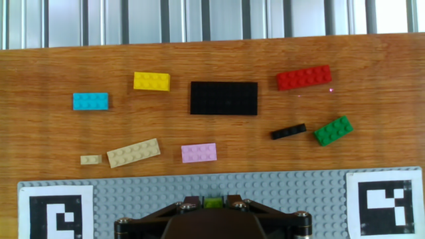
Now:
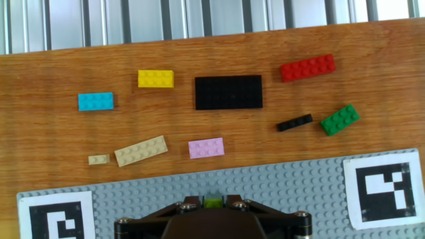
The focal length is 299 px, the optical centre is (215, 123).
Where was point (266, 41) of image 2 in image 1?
[264, 49]
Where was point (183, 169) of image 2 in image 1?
[176, 172]
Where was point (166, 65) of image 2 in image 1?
[163, 68]
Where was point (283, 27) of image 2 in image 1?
[282, 35]
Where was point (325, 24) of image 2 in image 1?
[323, 34]
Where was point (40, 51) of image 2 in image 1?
[37, 48]
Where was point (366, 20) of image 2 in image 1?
[364, 32]
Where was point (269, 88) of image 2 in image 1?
[265, 96]
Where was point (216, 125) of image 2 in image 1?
[210, 131]
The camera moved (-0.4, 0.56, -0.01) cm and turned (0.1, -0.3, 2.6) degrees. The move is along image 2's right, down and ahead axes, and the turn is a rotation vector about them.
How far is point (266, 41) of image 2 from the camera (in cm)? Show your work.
In image 1: (264, 49)
Lens distortion: small
Corrected for the turn = (264, 49) rotated by (-0.1, 0.3, -2.6) degrees = (262, 47)
Disparity in y = 47 - 41 = 6 px, too small to triangulate
Depth by eye ~ 29.3 cm
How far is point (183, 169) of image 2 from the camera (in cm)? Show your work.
In image 1: (176, 172)
Lens distortion: small
Corrected for the turn = (176, 172) rotated by (-0.1, 0.3, -2.6) degrees = (180, 174)
Disparity in y = 174 - 169 = 5 px, too small to triangulate
Depth by eye ~ 28.9 cm
